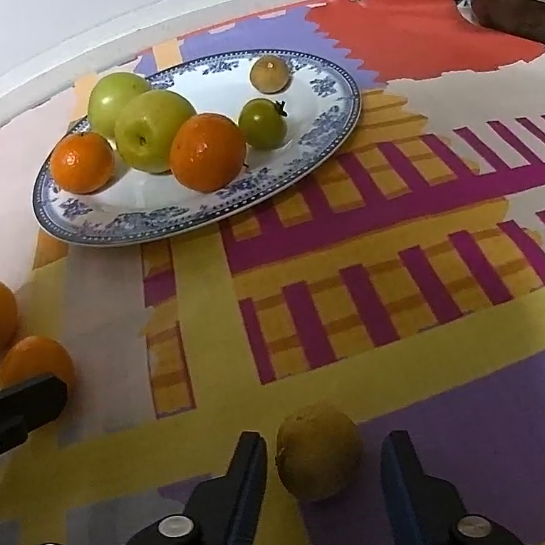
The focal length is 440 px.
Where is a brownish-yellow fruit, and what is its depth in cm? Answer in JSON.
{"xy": [318, 439], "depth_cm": 11.7}
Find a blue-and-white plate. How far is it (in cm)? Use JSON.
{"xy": [140, 207], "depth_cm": 21.4}
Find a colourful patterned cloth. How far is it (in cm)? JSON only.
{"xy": [501, 278], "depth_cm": 16.9}
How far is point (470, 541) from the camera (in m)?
0.071
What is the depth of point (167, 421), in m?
0.150
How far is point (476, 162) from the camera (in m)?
0.212
